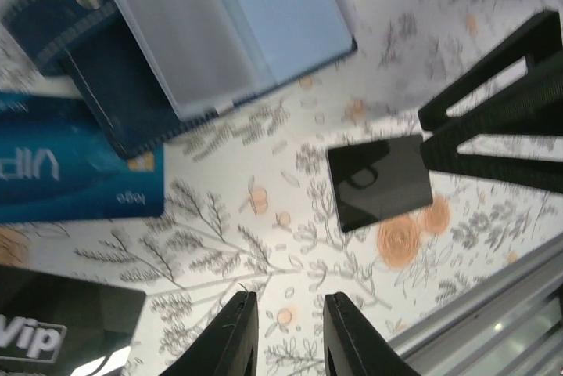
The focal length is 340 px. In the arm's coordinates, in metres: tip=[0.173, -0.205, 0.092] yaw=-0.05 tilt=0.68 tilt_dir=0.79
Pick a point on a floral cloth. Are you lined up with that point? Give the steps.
Floral cloth: at (246, 235)
Where the gripper would land if it went straight down: (211, 263)
Offset right in the picture ≈ 0.019 m
Offset up in the picture ≈ 0.013 m
Picture right, in the arm's axes = (cos(yaw), sin(yaw)) = (cos(-0.05), sin(-0.05)) = (0.999, -0.050)
Picture up, in the arm's axes = (-sin(yaw), cos(yaw)) = (0.050, 0.999)
Move = offset right × picture right + offset up × picture up = 0.019 × (0.999, -0.050) + 0.013 × (0.050, 0.999) = (0.020, 0.012) m
New position = tip + move = (0.173, -0.205) + (0.020, 0.012) = (0.193, -0.193) m
Length of the move = √(0.020² + 0.012²) = 0.023 m
Lined up (within 0.02 m)? 0.023 ≥ 0.02, so no
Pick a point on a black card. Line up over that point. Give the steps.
Black card: at (380, 175)
Where the gripper would land if it went straight down: (211, 263)
Offset right in the picture ≈ 0.113 m
Offset up in the picture ≈ 0.048 m
Picture right, in the arm's axes = (cos(yaw), sin(yaw)) = (cos(-0.05), sin(-0.05)) = (0.999, -0.050)
Picture up, in the arm's axes = (-sin(yaw), cos(yaw)) = (0.050, 0.999)
Move = offset right × picture right + offset up × picture up = 0.113 × (0.999, -0.050) + 0.048 × (0.050, 0.999) = (0.115, 0.042) m
New position = tip + move = (0.173, -0.205) + (0.115, 0.042) = (0.288, -0.163) m
Length of the move = √(0.115² + 0.042²) = 0.122 m
Lined up before moving (within 0.02 m)? 0.122 ≥ 0.02, so no
